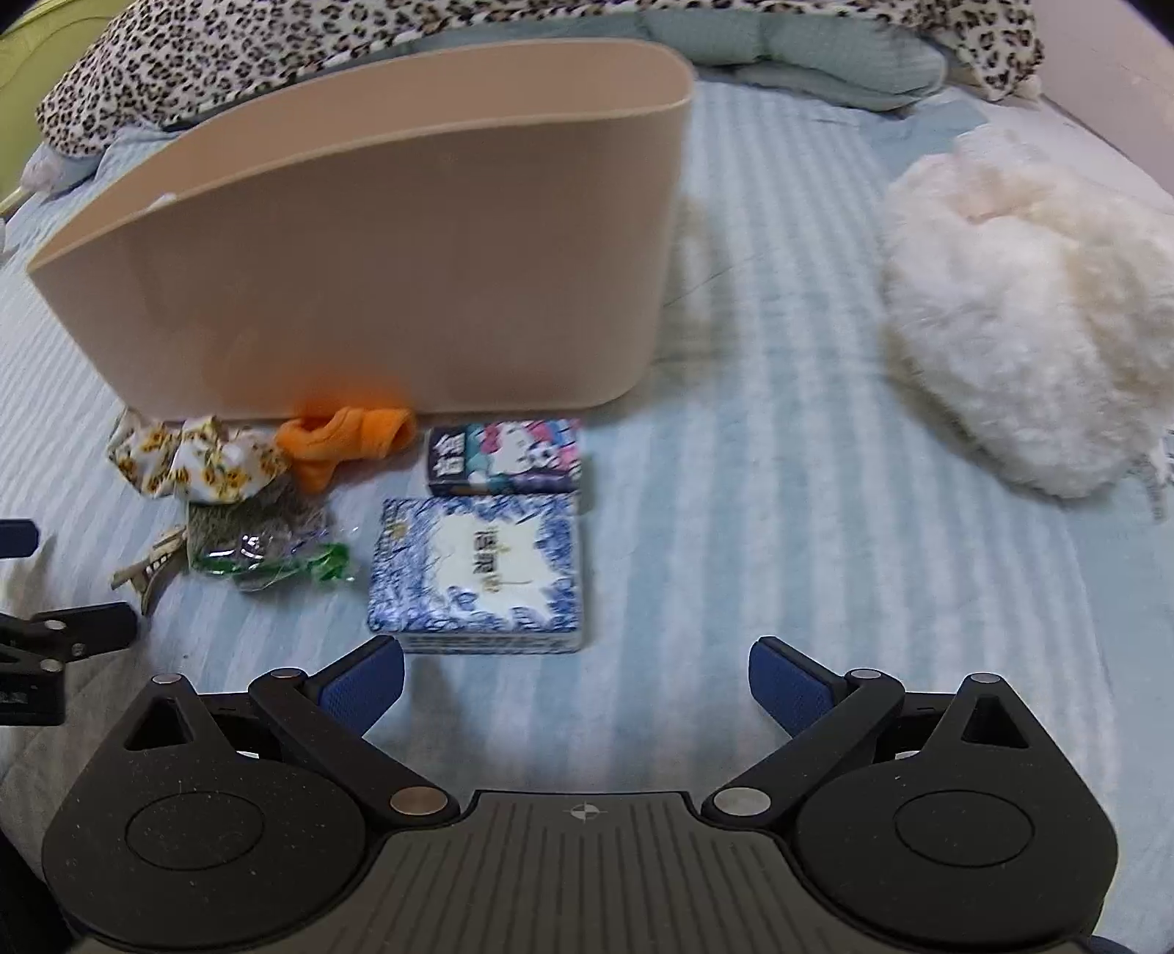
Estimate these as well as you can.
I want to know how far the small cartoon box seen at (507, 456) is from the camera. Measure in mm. About 177 millimetres from the camera.
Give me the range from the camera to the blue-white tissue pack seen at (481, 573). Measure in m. 0.158 metres.
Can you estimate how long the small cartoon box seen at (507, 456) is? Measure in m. close to 0.051 metres
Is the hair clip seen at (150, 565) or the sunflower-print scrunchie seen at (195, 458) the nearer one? The sunflower-print scrunchie, it seems.
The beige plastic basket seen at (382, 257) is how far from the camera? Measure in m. 0.136 metres, roughly.
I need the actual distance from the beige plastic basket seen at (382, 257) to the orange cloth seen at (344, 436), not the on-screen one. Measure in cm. Looks like 6.9 centimetres.
